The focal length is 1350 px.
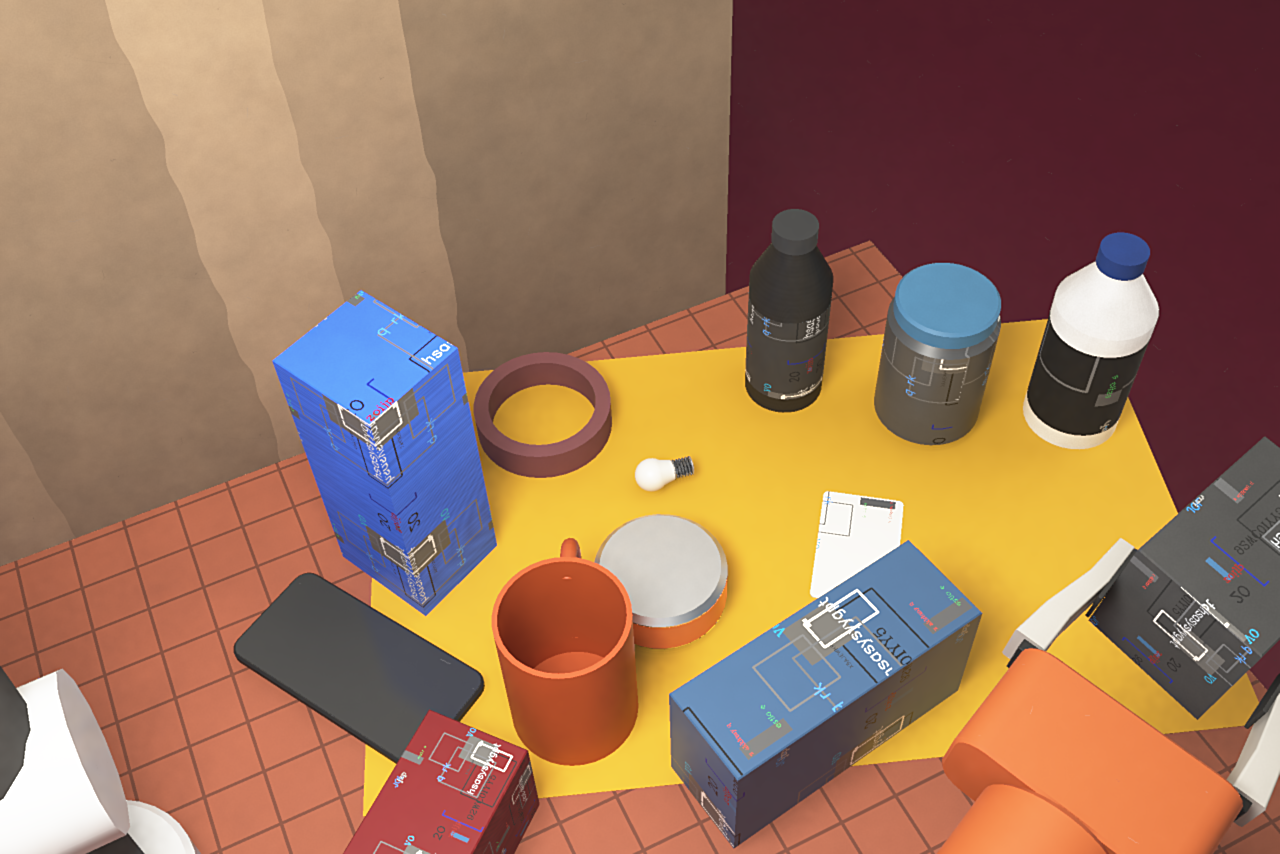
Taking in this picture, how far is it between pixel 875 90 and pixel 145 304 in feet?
6.109

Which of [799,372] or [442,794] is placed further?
[799,372]

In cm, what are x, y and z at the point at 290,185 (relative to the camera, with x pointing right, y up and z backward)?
(-28.8, 19.9, -110.9)

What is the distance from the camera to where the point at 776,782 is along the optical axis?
28.92 inches

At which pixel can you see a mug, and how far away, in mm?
[567, 636], 831 mm

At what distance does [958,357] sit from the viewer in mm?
870

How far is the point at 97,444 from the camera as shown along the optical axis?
1213 millimetres

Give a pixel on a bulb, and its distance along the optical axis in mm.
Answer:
(662, 472), 915 mm

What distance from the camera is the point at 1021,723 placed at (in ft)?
1.947

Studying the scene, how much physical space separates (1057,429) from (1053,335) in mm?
78

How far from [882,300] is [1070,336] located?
0.196 meters

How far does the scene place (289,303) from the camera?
3.928ft

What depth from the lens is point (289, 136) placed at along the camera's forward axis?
1076 mm

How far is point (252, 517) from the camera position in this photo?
0.926 meters

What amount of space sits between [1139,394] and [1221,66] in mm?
925

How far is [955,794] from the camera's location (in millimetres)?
784

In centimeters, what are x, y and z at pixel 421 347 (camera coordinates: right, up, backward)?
(-12.2, 4.4, -75.2)

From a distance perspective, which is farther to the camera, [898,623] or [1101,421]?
[1101,421]

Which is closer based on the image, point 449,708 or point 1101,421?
point 449,708
